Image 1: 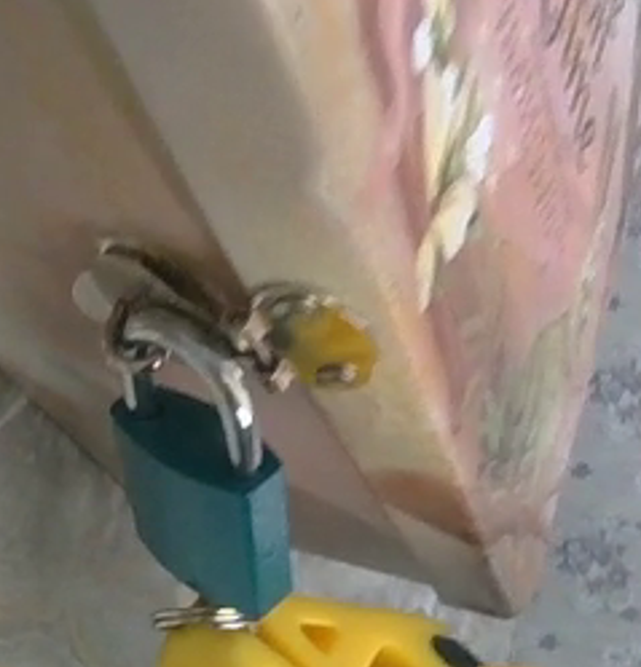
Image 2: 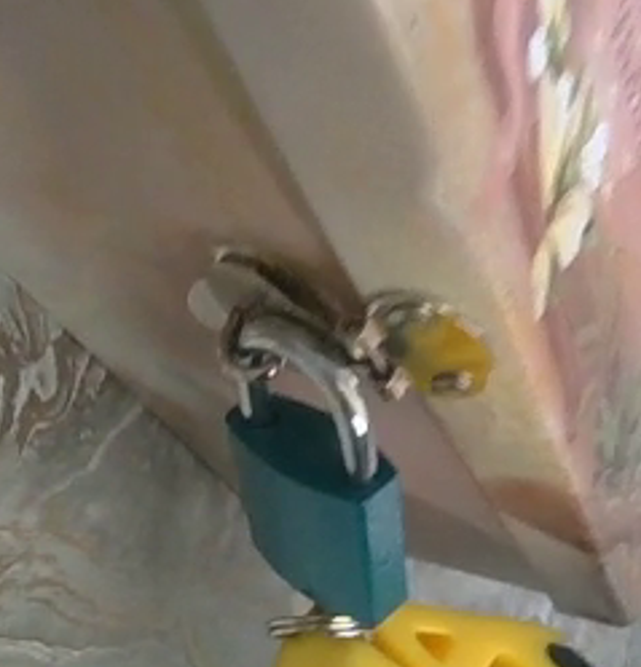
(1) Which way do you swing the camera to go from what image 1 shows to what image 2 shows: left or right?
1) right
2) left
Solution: 2) left
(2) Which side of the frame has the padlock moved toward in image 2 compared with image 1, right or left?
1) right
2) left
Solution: 1) right
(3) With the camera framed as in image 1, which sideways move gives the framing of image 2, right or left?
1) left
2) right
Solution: 1) left
